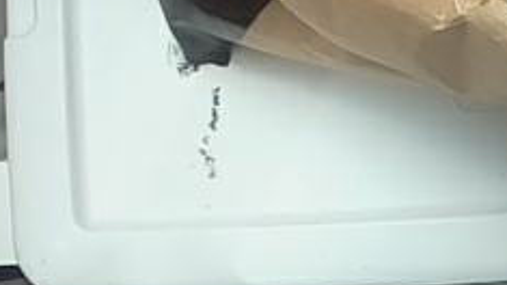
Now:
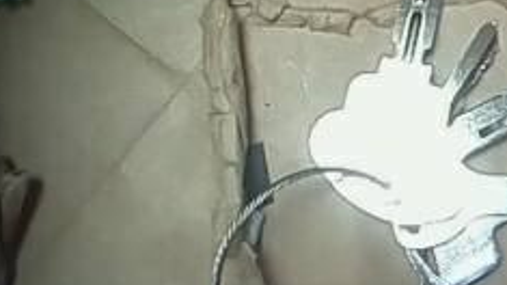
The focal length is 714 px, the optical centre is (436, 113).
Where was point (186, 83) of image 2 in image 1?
out of view
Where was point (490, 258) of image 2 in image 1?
out of view
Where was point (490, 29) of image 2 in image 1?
out of view
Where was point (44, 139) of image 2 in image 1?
out of view
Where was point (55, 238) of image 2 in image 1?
out of view
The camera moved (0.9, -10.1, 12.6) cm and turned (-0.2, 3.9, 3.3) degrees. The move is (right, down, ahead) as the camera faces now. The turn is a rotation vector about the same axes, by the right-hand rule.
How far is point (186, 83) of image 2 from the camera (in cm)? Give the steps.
Match in image 1: out of view, so can't triangulate
Depth ≈ 15.6 cm
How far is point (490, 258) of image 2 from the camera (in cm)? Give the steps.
Match in image 1: out of view, so can't triangulate
Depth ≈ 15.9 cm
